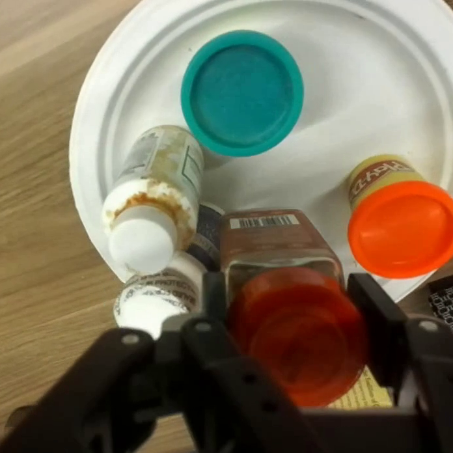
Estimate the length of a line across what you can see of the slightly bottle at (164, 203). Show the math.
True size ≈ 3.8 cm
Edge pixels: (117, 179), (196, 220)
Size in pixels = √((196 − 117)² + (220 − 179)²) = 89 px
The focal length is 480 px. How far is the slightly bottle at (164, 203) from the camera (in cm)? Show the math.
Distance = focal length × true size ÷ size in pixels = 480 × 3.8 ÷ 89 = 20.5 cm
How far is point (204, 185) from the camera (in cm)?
27.9
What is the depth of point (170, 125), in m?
0.259
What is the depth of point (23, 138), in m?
0.272
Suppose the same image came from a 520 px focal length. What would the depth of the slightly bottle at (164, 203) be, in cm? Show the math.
Distance = focal length × true size ÷ size in pixels = 520 × 3.8 ÷ 89 = 22.2 cm
